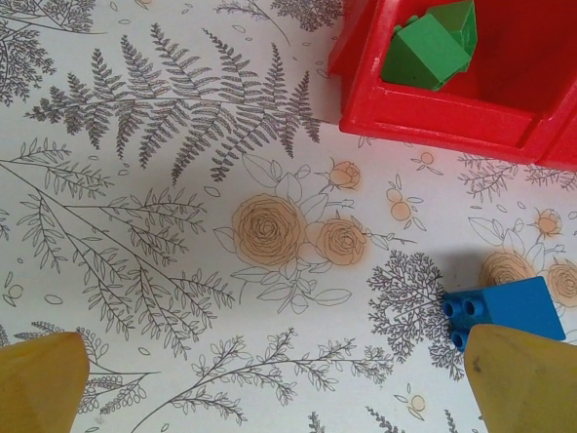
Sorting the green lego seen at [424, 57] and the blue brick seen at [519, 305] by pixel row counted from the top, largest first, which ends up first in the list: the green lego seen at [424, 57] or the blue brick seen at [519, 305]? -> The blue brick.
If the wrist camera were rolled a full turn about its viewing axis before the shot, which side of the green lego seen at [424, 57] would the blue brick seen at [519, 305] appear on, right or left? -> Right.
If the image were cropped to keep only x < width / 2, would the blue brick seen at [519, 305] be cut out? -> Yes.
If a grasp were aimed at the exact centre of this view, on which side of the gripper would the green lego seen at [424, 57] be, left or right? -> Right.
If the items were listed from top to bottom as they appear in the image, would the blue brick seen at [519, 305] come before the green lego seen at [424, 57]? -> No.
